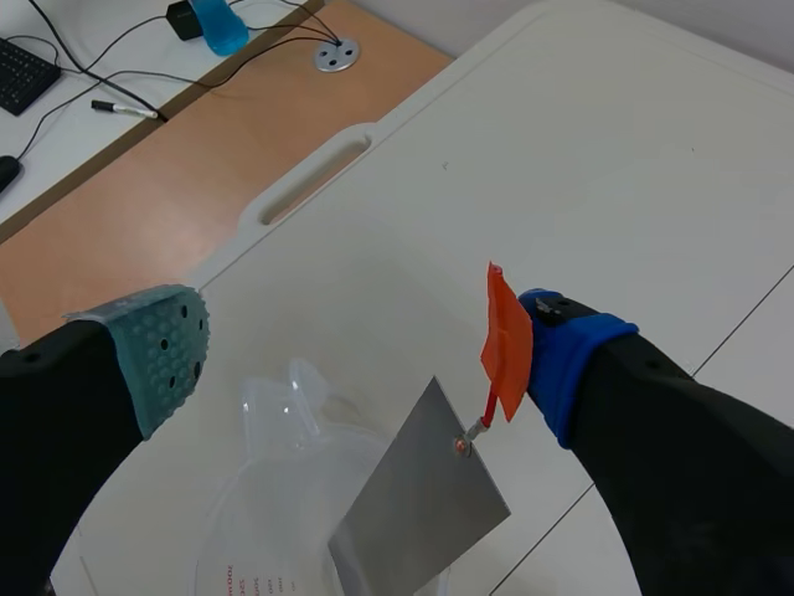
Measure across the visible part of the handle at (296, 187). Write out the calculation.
Real size ≈ 13.1 cm
Edges: (242, 231), (373, 126)
Size in pixels = √((373 − 242)² + (231 − 126)²) = 168 px
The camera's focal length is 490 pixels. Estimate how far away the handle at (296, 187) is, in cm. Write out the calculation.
Depth = focal length × real size ÷ size in pixels = 490 × 13.1 ÷ 168 = 38.2 cm
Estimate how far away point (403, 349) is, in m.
0.305
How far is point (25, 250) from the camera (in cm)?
69.3
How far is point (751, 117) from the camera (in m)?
0.332
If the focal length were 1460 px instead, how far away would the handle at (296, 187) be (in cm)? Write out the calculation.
Depth = focal length × real size ÷ size in pixels = 1460 × 13.1 ÷ 168 = 113.8 cm
